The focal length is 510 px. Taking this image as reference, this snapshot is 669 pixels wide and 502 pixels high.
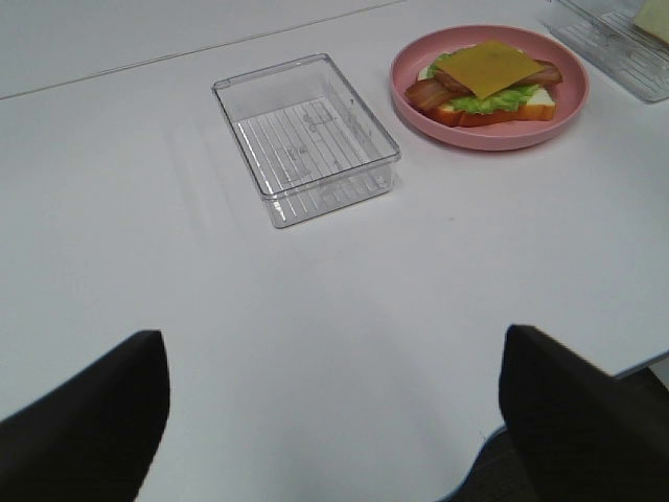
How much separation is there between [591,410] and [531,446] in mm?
26

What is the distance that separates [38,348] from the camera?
1.327ft

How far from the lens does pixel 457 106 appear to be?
1.760 ft

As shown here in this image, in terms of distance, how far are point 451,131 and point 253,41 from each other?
32.4 centimetres

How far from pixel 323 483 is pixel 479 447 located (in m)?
0.105

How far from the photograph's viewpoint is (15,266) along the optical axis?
0.459 metres

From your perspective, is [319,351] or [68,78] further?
[68,78]

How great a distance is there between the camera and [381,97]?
59.6 cm

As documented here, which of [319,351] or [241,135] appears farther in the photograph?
[241,135]

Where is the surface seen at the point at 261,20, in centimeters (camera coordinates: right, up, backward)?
(-9.9, 29.2, -72.7)

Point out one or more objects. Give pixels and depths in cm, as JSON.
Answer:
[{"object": "sandwich", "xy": [486, 85], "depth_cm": 53.4}, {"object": "tray", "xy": [304, 137], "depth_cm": 55.6}]

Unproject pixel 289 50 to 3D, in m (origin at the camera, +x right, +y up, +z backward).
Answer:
(-0.057, 0.231, -0.673)

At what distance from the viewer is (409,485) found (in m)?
0.328

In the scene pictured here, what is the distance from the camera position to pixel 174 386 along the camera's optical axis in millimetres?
378

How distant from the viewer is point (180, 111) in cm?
59.8

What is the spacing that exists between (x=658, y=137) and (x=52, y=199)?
0.609 m

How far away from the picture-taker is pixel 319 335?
40.0cm

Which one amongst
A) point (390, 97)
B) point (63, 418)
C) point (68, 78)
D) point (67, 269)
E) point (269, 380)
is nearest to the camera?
point (63, 418)
